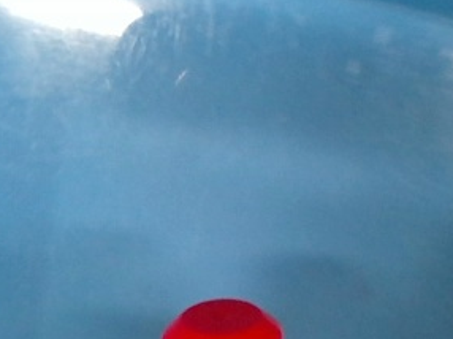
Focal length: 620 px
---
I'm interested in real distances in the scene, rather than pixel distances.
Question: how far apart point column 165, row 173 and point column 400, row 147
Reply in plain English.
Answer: The distance is about 0.070 metres.

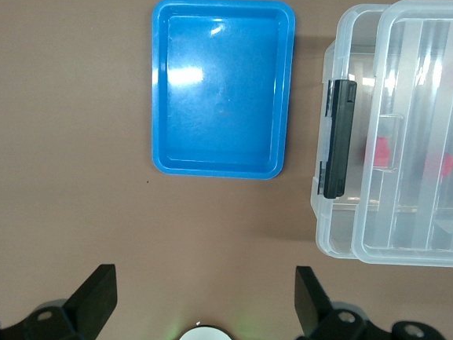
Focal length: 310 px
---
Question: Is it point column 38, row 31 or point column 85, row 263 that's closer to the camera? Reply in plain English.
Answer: Looks like point column 38, row 31.

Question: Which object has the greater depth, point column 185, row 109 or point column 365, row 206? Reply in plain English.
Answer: Looks like point column 185, row 109.

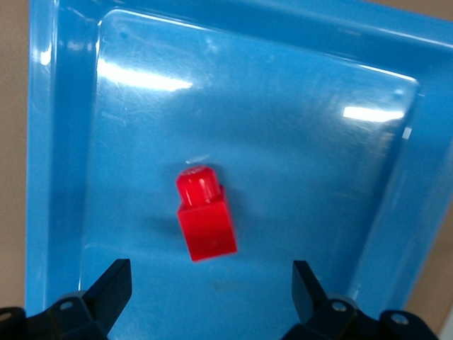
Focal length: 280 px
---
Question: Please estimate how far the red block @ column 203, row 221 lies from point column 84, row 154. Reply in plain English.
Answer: Roughly 0.091 metres in a straight line.

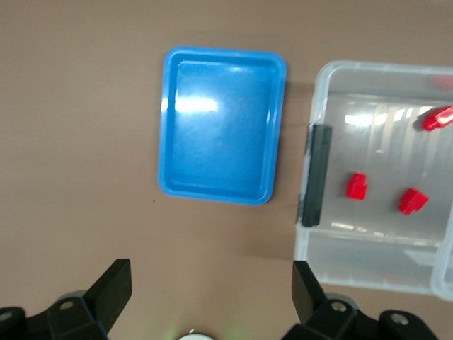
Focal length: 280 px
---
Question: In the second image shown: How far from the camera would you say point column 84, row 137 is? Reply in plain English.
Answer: I'd say 0.634 metres.

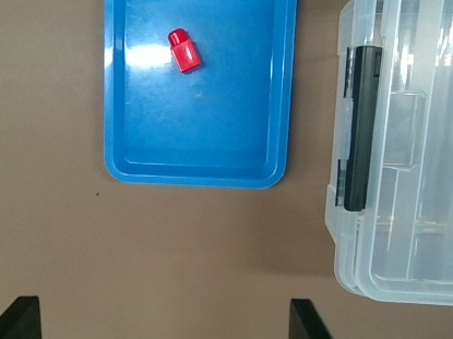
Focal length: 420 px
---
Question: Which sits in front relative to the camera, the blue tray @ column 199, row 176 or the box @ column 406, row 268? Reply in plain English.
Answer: The box, I think.

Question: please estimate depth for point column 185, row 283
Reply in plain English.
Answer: 0.674 metres from the camera.

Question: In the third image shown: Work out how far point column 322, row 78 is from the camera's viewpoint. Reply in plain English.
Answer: 0.177 metres or so.

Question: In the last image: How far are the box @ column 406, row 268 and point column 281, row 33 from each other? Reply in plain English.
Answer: About 0.345 metres.

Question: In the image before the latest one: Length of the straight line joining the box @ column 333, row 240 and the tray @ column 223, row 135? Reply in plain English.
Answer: Around 0.357 metres, point to point.

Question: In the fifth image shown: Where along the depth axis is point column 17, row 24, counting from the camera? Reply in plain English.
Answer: Around 0.593 metres.

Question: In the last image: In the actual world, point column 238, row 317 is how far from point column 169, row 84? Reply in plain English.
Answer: I get 0.385 metres.

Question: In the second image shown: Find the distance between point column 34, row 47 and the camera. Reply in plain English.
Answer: Maybe 0.597 metres.

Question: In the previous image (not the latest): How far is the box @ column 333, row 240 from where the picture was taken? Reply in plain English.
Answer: 0.641 metres, roughly.

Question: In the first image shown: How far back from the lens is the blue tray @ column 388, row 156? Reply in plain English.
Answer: It's roughly 0.181 metres from the lens.

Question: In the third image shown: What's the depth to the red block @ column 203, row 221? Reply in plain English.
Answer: 0.172 metres.

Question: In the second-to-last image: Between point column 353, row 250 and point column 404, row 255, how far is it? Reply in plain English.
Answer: Around 0.107 metres.

